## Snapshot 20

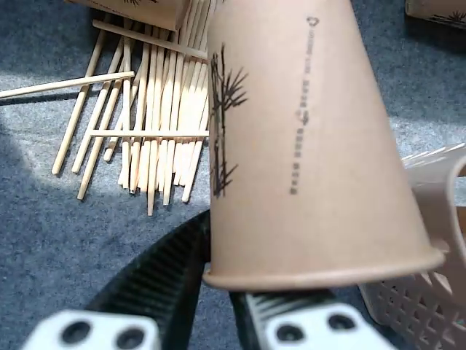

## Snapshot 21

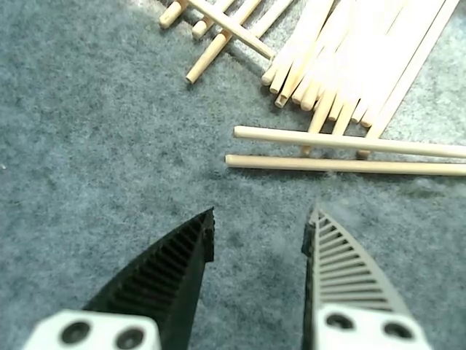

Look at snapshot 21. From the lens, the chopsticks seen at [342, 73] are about eighteen centimetres away.
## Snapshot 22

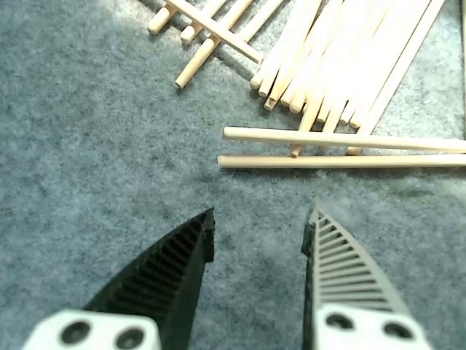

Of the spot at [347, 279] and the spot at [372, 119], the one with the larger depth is the spot at [372, 119].
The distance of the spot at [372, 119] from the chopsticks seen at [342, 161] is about three centimetres.
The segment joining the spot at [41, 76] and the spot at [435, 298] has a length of twenty-seven centimetres.
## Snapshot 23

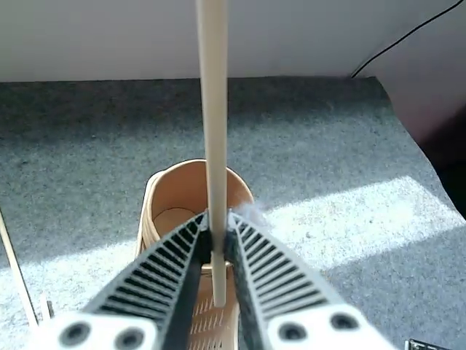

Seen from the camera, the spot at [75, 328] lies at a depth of seven centimetres.
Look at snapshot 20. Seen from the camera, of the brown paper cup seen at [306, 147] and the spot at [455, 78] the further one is the spot at [455, 78].
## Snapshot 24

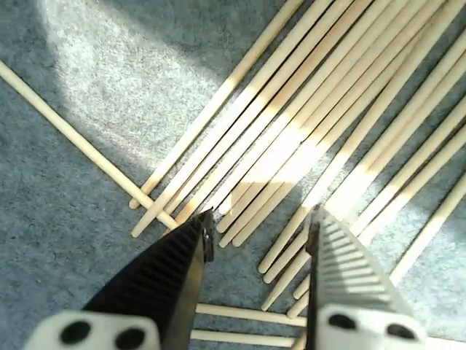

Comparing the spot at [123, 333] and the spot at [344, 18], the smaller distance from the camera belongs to the spot at [123, 333].
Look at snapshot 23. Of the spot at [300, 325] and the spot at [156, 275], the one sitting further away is the spot at [156, 275].
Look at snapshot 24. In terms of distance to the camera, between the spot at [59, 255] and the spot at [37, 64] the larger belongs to the spot at [59, 255].
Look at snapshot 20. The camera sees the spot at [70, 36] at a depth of twenty-nine centimetres.
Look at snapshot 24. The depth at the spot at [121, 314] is eight centimetres.
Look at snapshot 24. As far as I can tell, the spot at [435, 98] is seventeen centimetres from the camera.
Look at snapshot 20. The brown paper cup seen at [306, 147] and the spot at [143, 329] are six centimetres apart.
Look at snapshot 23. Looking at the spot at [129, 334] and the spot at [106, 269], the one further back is the spot at [106, 269].
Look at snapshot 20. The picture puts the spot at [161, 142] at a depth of twenty-nine centimetres.
